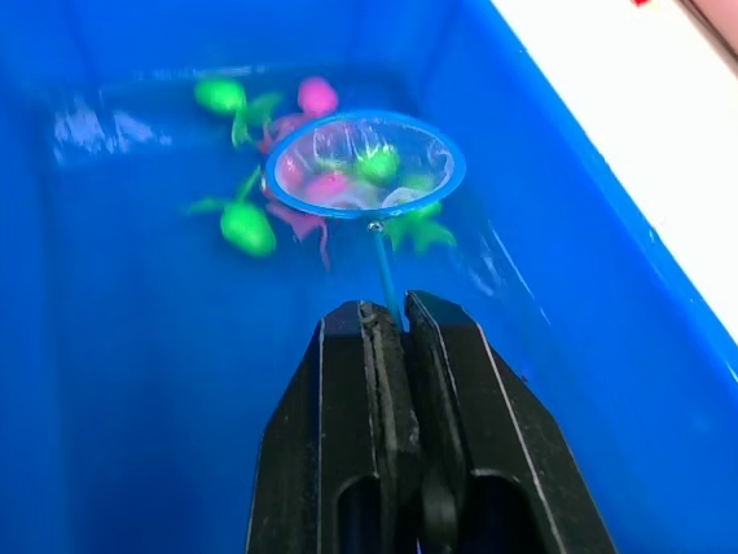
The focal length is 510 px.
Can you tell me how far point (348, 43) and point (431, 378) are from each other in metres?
0.21

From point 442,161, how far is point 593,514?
14.5cm

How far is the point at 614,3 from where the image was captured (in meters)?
0.38

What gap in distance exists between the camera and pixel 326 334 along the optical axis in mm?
73

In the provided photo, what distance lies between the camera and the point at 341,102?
23.3cm

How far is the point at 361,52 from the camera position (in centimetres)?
23.9

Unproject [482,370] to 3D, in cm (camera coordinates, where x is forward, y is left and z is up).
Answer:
(6.7, -1.5, -1.2)

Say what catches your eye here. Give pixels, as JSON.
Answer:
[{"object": "small blue-rimmed net", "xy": [364, 165]}]

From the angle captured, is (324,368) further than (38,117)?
No

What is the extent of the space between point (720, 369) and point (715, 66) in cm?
33.0

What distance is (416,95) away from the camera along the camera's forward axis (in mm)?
240

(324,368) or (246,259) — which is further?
(246,259)

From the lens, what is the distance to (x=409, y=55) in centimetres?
23.6

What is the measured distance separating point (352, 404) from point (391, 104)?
20.3 cm

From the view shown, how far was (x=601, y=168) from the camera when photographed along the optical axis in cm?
16.4

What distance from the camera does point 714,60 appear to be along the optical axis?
0.37 meters

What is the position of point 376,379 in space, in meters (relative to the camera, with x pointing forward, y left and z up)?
(0.067, -0.001, -0.014)
